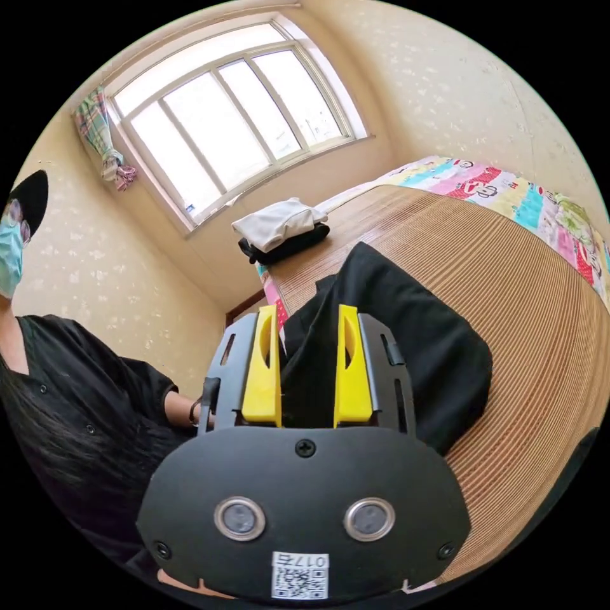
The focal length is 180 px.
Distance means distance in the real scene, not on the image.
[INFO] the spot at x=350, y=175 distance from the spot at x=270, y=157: 59 cm.
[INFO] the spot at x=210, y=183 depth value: 95 cm.
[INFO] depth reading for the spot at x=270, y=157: 94 cm.
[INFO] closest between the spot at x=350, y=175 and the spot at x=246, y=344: The spot at x=246, y=344.
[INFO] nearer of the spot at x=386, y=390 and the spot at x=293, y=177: The spot at x=386, y=390.
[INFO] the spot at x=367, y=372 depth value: 7 cm.
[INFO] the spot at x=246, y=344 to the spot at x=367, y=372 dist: 6 cm.
